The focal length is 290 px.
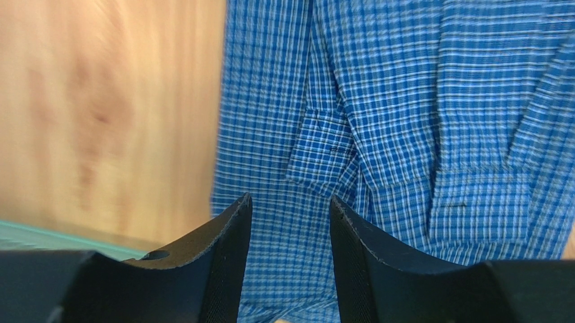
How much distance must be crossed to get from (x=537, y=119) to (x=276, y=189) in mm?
188

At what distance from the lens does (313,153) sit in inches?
8.40

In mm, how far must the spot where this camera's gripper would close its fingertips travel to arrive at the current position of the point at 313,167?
70

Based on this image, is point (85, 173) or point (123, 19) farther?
point (85, 173)

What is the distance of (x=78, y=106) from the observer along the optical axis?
9.56 inches

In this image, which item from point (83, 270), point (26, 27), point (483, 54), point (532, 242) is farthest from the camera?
point (26, 27)

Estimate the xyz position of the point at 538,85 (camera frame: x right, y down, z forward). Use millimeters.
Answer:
(161, -51, 187)

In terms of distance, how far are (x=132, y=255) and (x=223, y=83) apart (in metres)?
0.179

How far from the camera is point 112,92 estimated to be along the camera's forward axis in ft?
0.773

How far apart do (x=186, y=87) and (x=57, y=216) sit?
184 mm

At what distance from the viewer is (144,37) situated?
0.726ft

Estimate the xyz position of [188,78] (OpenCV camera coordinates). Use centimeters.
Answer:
(-7.9, -6.7, 22.4)

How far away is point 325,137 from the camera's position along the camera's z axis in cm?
21.1

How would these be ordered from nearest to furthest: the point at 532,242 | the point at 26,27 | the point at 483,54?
1. the point at 483,54
2. the point at 532,242
3. the point at 26,27

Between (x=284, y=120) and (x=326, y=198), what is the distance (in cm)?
6.9

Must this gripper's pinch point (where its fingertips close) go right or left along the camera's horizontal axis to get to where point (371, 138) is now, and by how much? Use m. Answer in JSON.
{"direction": "right", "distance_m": 0.055}

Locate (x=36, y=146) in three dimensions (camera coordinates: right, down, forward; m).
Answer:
(-0.228, -0.016, 0.258)

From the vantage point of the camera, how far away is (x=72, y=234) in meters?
0.275

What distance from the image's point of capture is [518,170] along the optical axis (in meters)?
0.197

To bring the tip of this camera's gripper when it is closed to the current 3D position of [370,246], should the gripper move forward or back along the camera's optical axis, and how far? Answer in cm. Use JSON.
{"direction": "back", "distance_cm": 6.7}

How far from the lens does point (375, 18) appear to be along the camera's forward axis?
18.4cm

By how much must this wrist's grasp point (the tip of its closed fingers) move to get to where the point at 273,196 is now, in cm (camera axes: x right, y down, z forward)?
(-1.3, 0.7, 8.5)

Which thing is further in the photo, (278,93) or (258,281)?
(258,281)

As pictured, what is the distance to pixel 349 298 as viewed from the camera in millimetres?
93

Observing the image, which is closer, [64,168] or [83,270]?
[83,270]

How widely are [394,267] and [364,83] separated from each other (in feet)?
0.507

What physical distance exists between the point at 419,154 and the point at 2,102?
346 millimetres
